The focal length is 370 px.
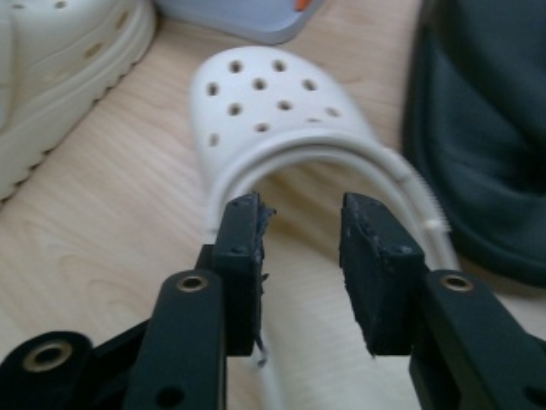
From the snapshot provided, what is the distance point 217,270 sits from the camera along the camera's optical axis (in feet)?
0.248

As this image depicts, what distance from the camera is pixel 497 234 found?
0.184 metres

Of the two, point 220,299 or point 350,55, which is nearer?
point 220,299

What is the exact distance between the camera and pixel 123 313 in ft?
0.720

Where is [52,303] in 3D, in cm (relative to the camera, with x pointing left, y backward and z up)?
(13.8, -23.0, -6.1)

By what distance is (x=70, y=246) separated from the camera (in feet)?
0.809

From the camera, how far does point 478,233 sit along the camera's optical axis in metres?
0.186

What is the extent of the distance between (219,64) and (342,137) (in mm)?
111

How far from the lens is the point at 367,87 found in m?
0.268

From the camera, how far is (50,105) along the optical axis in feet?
0.896

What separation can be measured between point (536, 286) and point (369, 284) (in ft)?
0.481

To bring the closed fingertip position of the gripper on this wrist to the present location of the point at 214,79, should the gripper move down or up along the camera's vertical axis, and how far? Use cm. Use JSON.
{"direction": "up", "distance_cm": 7.5}

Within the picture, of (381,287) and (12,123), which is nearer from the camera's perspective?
(381,287)

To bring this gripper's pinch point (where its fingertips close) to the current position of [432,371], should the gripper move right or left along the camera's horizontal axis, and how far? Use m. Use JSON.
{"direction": "right", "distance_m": 0.021}

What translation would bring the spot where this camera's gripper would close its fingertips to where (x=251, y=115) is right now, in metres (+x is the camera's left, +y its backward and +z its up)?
(0.019, -0.073, 0.051)

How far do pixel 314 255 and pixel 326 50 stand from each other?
17.0 centimetres

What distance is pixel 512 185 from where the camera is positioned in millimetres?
196

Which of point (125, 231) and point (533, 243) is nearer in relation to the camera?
point (533, 243)

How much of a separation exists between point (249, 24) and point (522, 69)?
0.202 m

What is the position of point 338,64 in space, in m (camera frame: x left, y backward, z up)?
(-0.050, -0.284, 0.108)

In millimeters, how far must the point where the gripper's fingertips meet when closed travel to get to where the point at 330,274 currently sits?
106

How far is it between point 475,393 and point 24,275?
0.891 feet

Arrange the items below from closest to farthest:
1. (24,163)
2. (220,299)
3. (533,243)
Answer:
(220,299)
(533,243)
(24,163)

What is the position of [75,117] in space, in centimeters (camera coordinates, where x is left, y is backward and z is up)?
(15.7, -29.3, 7.0)

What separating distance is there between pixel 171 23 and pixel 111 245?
0.218m

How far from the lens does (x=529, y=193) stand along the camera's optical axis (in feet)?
0.632

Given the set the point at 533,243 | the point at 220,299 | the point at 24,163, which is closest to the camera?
the point at 220,299
